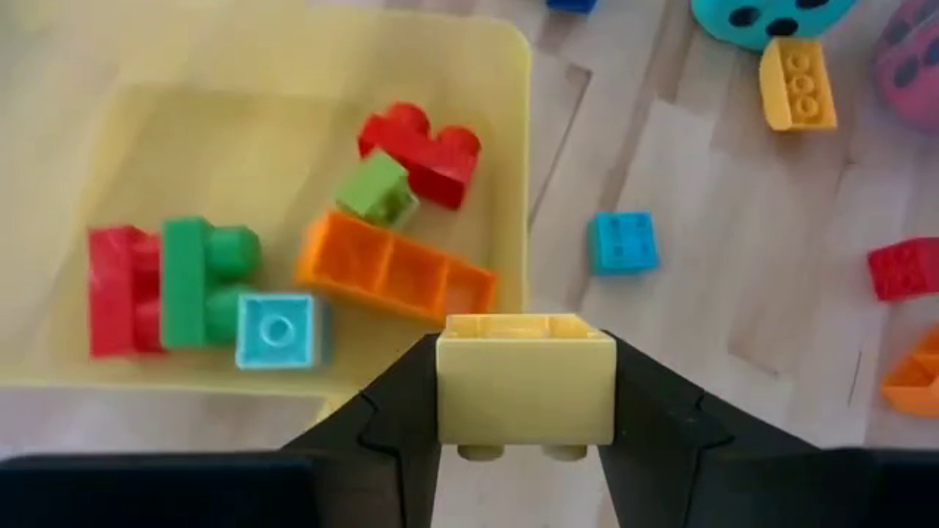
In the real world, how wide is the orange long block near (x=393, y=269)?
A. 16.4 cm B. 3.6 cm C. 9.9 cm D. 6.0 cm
B. 3.6 cm
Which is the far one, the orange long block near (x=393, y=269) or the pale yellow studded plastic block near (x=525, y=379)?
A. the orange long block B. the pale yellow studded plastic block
A. the orange long block
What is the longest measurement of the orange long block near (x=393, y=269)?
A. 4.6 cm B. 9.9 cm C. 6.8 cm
B. 9.9 cm
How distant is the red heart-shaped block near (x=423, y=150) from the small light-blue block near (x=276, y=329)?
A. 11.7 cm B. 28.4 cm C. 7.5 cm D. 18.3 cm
A. 11.7 cm
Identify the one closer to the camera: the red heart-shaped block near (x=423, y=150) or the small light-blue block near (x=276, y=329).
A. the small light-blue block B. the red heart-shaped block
A. the small light-blue block
